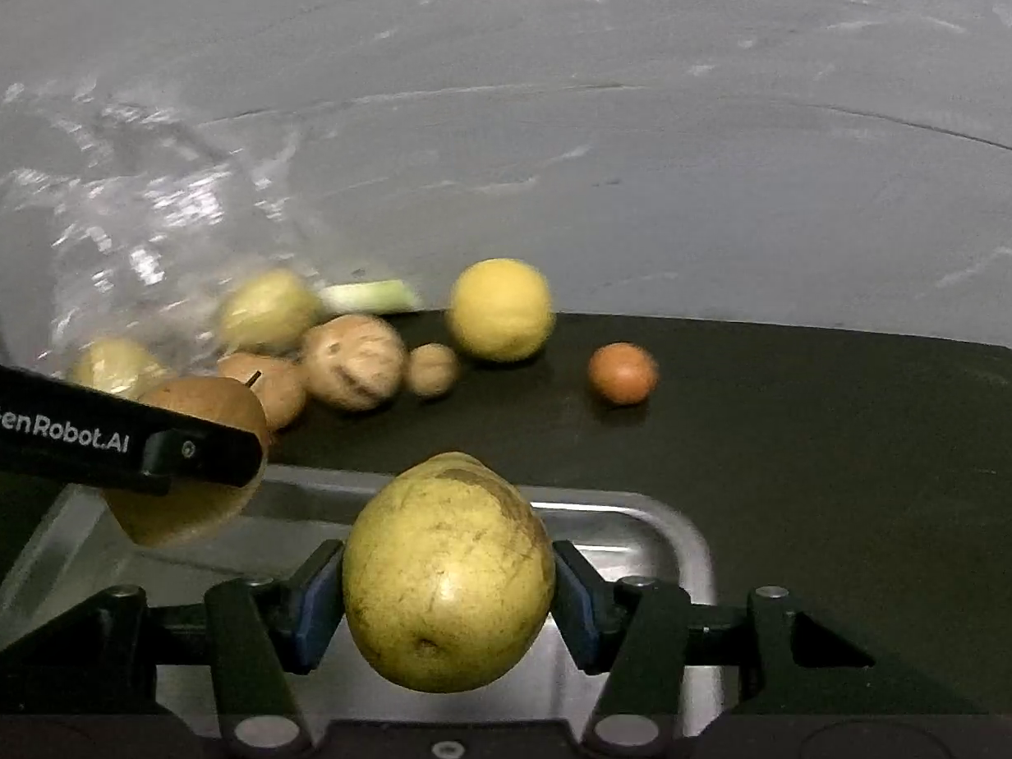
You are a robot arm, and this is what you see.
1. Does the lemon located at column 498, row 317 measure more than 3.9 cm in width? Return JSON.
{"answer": true}
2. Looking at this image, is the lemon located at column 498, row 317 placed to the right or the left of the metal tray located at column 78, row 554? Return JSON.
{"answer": "right"}
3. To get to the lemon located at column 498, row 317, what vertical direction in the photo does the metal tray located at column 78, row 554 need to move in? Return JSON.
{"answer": "up"}
